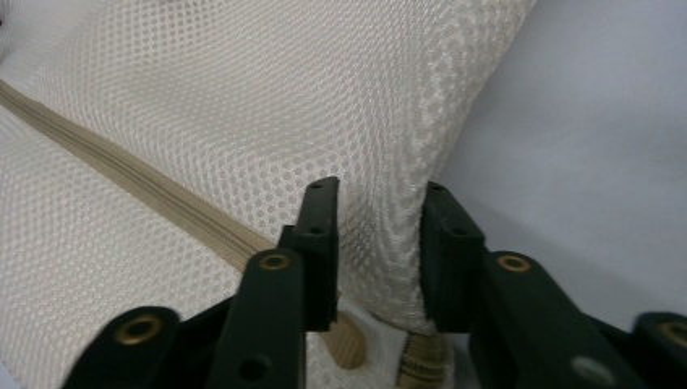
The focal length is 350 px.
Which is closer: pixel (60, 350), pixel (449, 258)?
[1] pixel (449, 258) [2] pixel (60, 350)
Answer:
1
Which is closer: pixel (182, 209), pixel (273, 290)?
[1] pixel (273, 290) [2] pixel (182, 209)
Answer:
1
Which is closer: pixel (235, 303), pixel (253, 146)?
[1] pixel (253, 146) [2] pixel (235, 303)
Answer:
2
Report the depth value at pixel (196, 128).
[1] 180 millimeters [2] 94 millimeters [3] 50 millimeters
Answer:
1
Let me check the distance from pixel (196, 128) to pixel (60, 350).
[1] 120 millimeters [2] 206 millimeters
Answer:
1
